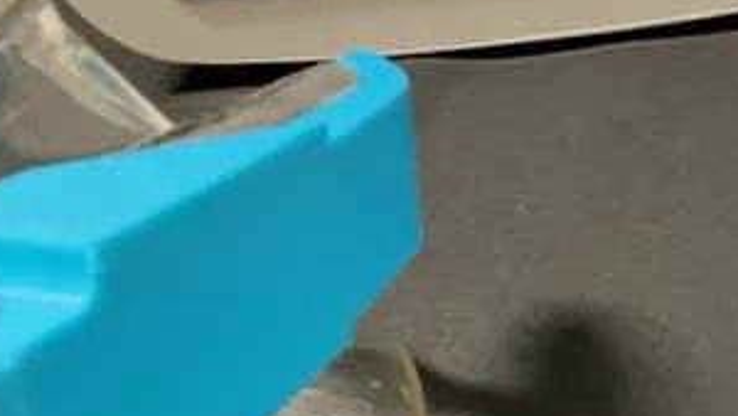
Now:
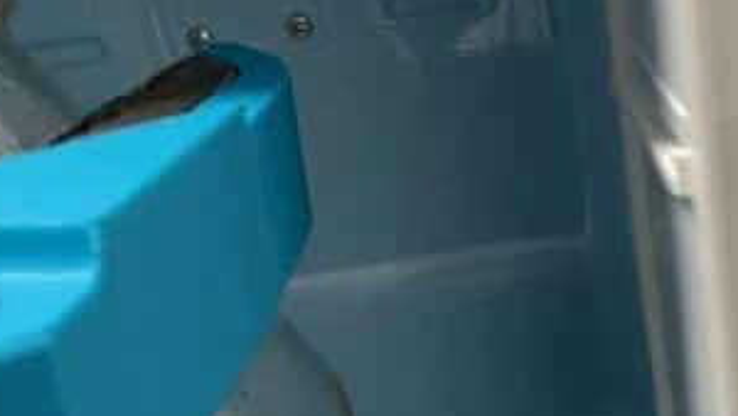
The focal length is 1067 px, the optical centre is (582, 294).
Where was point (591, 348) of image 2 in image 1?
out of view
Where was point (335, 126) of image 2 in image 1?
out of view
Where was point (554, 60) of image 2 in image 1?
out of view
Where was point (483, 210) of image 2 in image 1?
out of view
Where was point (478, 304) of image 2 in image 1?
out of view
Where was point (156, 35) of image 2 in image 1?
out of view
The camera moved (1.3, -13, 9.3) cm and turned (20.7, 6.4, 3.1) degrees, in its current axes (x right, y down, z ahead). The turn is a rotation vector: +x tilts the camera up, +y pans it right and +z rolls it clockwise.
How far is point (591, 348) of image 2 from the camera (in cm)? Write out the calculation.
Same point in image 1: out of view, so can't triangulate
Estimated depth ~ 37.5 cm
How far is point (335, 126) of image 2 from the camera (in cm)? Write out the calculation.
Same point in image 1: out of view, so can't triangulate
Estimated depth ~ 33.6 cm
